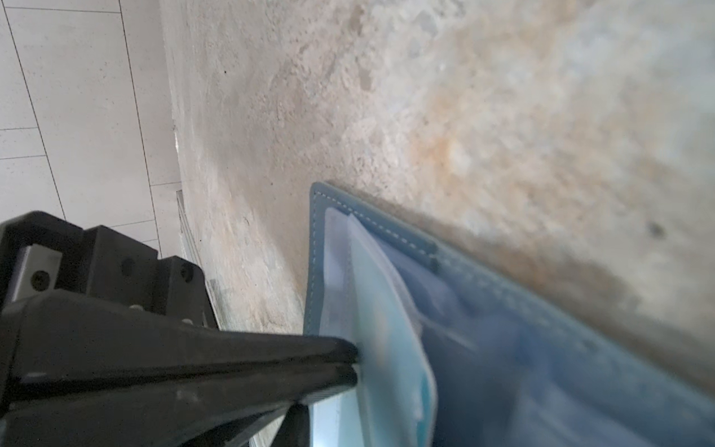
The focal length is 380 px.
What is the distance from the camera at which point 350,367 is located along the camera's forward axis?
0.315 ft

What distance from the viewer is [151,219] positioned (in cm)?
62.2

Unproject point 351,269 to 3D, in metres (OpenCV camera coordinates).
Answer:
(-0.002, 0.012, 0.105)

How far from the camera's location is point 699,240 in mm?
43

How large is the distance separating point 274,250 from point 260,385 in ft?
0.336

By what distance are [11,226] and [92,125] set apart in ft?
1.654

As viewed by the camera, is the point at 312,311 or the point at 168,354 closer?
the point at 168,354

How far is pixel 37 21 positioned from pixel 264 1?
48.9 centimetres

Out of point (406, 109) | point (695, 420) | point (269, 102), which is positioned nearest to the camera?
point (695, 420)

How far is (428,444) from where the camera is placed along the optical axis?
0.076m

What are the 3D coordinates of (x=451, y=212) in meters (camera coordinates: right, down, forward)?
(0.018, -0.002, 0.075)

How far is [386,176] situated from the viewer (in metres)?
0.091

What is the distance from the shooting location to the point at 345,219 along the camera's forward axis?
0.107 meters

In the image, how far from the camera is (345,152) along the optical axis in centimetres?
10.6

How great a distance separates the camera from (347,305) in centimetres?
10.8

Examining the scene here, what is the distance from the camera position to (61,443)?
3.09 inches

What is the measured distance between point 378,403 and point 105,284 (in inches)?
3.93

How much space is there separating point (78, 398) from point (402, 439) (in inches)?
2.82

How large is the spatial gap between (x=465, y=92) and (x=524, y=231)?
0.024 m

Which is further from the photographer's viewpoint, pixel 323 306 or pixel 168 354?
pixel 323 306

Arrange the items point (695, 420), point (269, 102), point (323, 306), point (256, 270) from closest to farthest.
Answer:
point (695, 420), point (323, 306), point (269, 102), point (256, 270)

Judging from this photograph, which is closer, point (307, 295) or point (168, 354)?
point (168, 354)

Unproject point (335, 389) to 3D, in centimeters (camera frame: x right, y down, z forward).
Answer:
(-0.5, 3.7, 9.3)
